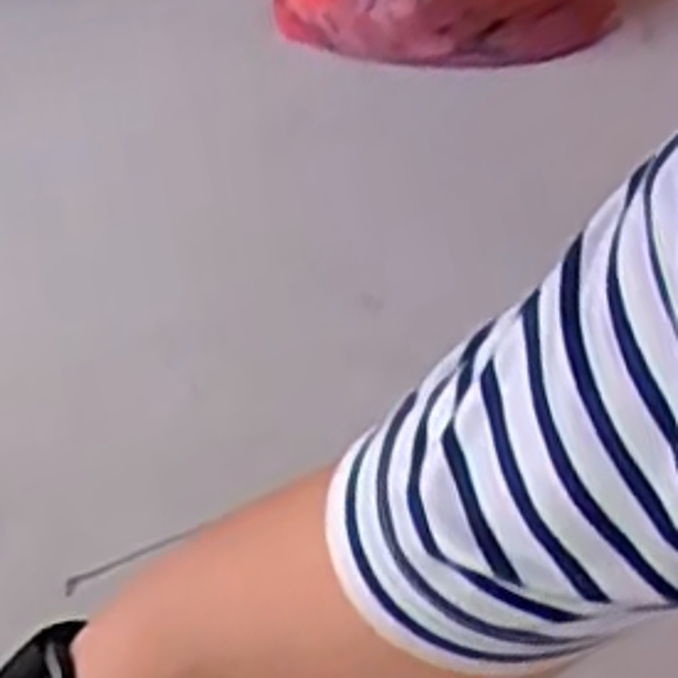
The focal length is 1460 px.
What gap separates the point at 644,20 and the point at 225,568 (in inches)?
65.77

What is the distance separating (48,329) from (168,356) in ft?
0.527

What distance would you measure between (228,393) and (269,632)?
1418 millimetres

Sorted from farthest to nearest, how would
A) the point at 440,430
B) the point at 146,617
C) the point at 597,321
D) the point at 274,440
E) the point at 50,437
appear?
the point at 274,440 → the point at 50,437 → the point at 146,617 → the point at 440,430 → the point at 597,321

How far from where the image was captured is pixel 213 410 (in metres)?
1.721

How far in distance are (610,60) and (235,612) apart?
1.613m

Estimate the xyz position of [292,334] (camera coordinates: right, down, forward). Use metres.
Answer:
(-0.056, -0.005, 1.784)

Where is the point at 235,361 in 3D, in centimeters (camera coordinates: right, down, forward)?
(-12.2, 2.7, 174.6)

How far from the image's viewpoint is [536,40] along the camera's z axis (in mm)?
1654

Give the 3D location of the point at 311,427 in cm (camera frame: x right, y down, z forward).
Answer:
(-3.4, 11.1, 183.0)

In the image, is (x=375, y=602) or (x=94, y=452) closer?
(x=375, y=602)

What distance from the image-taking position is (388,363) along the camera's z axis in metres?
1.881

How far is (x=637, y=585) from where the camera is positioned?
28.0 centimetres

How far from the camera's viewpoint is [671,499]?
10.31 inches

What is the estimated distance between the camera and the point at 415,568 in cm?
29.7

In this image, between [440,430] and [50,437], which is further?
[50,437]

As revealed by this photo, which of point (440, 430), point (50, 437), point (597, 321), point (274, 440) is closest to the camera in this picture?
point (597, 321)

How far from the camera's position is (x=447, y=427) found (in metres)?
0.294

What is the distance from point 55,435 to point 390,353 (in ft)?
1.573

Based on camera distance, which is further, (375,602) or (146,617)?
(146,617)

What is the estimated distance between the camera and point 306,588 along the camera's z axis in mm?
325

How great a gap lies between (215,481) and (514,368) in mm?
1496

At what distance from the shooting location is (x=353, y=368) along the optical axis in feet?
6.067
